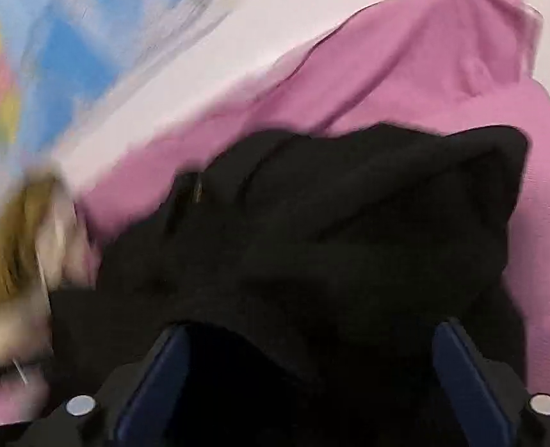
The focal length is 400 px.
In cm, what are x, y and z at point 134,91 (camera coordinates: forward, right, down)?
(45.0, -17.7, -16.1)

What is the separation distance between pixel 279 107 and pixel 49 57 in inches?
12.41

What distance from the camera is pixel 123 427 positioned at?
72 millimetres

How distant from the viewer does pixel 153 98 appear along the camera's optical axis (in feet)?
1.490

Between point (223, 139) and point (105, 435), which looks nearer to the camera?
point (105, 435)

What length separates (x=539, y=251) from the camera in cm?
16.9

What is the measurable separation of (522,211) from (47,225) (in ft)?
1.821

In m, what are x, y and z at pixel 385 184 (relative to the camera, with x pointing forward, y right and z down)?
(0.162, 0.047, -0.016)

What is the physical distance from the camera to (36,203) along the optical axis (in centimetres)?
49.5

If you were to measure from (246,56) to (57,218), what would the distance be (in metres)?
0.357

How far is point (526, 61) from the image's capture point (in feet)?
1.030

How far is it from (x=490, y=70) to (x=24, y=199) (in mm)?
616

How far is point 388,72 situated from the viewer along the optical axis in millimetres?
352

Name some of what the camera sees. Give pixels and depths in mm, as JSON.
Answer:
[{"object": "black jacket", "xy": [359, 219], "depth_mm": 164}]

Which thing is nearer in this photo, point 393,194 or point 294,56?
point 393,194

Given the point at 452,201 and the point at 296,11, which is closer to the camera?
the point at 452,201

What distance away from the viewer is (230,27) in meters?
0.377

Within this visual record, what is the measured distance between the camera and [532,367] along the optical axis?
0.138 m
